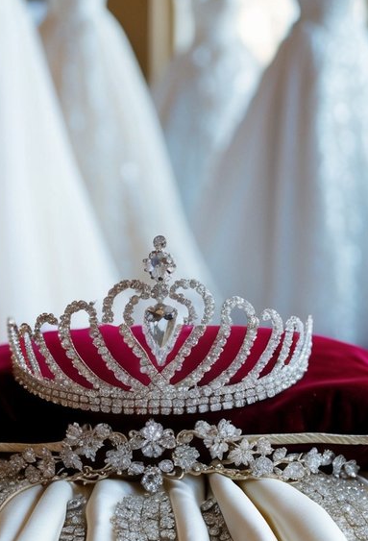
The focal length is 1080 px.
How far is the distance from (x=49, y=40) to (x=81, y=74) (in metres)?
0.29

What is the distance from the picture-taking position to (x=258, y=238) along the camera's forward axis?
390cm

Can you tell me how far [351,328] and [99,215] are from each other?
3.96 feet

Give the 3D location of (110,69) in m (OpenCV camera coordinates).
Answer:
(-0.32, -0.86, 4.67)

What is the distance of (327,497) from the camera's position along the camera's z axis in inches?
47.1

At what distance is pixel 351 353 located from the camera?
57.0 inches

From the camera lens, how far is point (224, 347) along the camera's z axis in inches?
52.2

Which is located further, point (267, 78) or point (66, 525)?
point (267, 78)

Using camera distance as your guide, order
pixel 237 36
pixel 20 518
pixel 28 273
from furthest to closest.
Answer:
pixel 237 36 → pixel 28 273 → pixel 20 518

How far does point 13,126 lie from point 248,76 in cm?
350

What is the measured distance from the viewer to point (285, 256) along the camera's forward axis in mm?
3733

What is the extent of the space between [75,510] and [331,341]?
0.48 metres

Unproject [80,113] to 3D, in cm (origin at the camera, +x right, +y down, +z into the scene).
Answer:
(-44, -66, 462)

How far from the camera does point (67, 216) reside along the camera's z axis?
10.1 ft

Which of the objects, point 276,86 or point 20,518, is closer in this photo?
point 20,518

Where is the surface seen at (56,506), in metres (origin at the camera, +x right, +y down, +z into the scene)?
(-0.14, 0.25, 1.13)

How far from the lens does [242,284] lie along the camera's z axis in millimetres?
3903

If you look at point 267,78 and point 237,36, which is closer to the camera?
point 267,78

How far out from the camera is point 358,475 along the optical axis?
1292 mm

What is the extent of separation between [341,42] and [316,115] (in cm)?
35

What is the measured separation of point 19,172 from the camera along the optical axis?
2.93 meters

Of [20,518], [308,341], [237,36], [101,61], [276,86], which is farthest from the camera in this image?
[237,36]

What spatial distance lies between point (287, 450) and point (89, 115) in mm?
3475
